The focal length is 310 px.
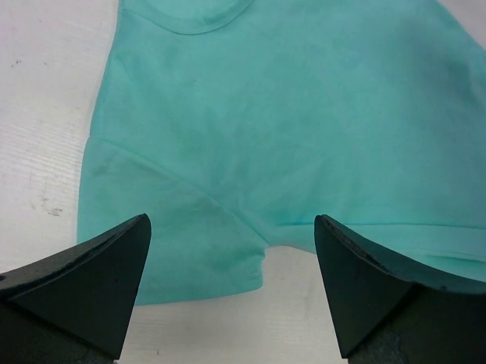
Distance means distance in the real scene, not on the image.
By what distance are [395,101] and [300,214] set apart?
0.22m

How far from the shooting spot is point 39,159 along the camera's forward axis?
9.50 inches

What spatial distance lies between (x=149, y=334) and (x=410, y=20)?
517 mm

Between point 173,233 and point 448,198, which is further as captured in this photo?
point 448,198

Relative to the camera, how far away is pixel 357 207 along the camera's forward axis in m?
0.36

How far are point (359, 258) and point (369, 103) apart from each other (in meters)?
0.34

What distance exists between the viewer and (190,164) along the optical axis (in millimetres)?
289

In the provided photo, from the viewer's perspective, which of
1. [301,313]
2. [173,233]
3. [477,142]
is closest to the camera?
[173,233]

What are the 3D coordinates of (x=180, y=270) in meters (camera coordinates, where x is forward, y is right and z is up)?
(0.271, -0.056, -0.078)

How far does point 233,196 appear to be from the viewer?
30.1 centimetres

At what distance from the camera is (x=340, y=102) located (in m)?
0.37

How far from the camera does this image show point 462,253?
42.1cm

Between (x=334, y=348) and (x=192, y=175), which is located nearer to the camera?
(x=192, y=175)

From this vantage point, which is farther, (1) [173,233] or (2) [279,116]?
(2) [279,116]

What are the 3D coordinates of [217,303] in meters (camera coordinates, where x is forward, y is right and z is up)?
(0.281, -0.023, -0.112)

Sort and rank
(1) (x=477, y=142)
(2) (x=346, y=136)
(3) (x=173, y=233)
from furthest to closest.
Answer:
(1) (x=477, y=142) → (2) (x=346, y=136) → (3) (x=173, y=233)

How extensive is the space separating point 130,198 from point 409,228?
0.34m

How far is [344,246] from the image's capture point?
10.7cm

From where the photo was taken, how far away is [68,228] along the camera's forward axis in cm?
24.3

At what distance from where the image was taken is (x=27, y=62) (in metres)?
0.25

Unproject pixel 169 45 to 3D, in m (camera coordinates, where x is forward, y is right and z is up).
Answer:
(0.295, -0.070, 0.131)

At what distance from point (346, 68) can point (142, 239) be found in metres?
0.34

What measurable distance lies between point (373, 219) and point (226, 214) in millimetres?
185
